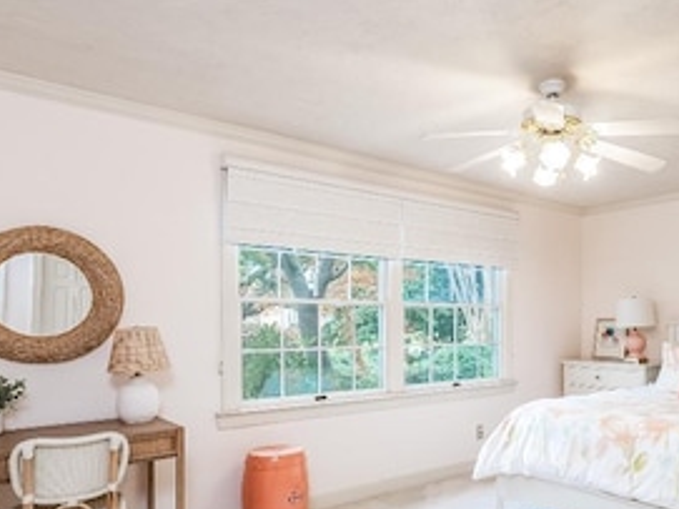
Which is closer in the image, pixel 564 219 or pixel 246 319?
pixel 246 319

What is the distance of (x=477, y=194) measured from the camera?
500 cm

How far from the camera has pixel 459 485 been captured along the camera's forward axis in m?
4.38

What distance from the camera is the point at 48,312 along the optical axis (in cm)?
340

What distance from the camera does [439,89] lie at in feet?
10.2

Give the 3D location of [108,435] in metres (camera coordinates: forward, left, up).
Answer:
(2.75, 0.91, -0.77)

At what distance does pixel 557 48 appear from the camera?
255 cm

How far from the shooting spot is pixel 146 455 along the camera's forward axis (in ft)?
10.00

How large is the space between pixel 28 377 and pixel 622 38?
10.2 feet

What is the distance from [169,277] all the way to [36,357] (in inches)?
30.0

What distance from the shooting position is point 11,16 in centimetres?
283

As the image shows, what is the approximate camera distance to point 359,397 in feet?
14.0

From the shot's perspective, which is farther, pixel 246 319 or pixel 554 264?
pixel 554 264

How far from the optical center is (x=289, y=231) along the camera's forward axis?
13.4ft

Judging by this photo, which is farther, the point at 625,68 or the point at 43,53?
the point at 43,53

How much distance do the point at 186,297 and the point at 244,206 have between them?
0.63 meters

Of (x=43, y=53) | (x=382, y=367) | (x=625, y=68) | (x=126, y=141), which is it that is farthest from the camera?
(x=382, y=367)

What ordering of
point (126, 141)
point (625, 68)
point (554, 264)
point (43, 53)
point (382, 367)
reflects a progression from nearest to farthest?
1. point (625, 68)
2. point (43, 53)
3. point (126, 141)
4. point (382, 367)
5. point (554, 264)

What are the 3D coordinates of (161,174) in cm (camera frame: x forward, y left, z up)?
(380, 90, 39)

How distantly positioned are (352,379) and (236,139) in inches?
66.9

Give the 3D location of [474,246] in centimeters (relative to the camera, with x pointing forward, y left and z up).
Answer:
(489, -111, 4)

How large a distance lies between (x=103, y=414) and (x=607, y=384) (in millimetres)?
3690

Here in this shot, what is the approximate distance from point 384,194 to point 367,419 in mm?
1592
